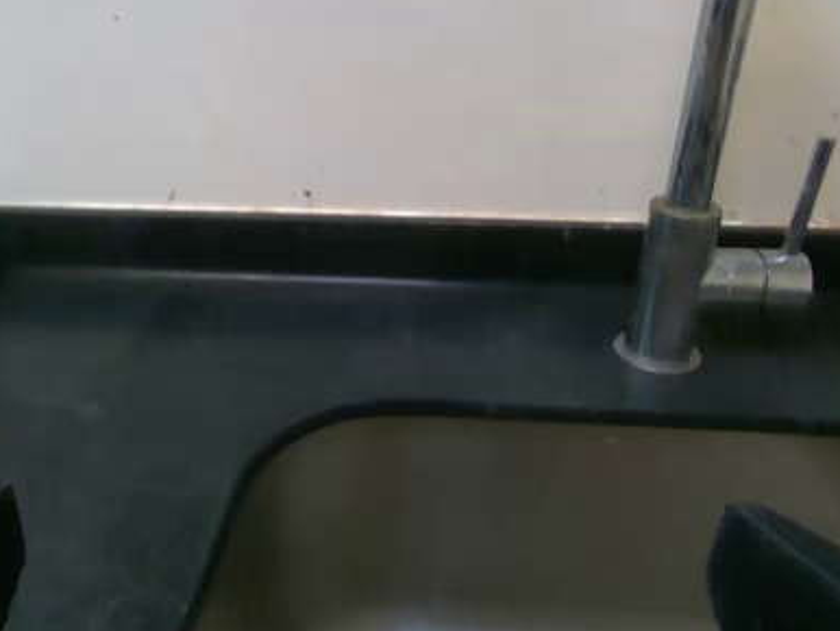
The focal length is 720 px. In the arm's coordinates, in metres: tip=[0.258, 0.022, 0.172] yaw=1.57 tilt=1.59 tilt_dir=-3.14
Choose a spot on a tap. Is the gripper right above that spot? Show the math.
Tap: pixel (703, 146)
Where the gripper would land: below the image
Gap right in the image: about 0.160 m
Gap up in the image: about 0.283 m
Image right, in the arm's axes = (cos(yaw), sin(yaw)) = (cos(1.57), sin(1.57)) = (0.001, 1.000)
Image up, in the arm's axes = (-sin(yaw), cos(yaw)) = (-1.000, 0.001)
Move = gap right * image right + gap up * image up = 0.160 * (0.001, 1.000) + 0.283 * (-1.000, 0.001) = (-0.283, 0.160) m
Target = tip + move = (0.258, 0.022) + (-0.283, 0.160) = (-0.025, 0.182) m
Distance to move = sqrt((-0.283)^2 + 0.160^2) = 0.325 m
Lined up (within 0.02 m)? 0.325 >= 0.02, so no
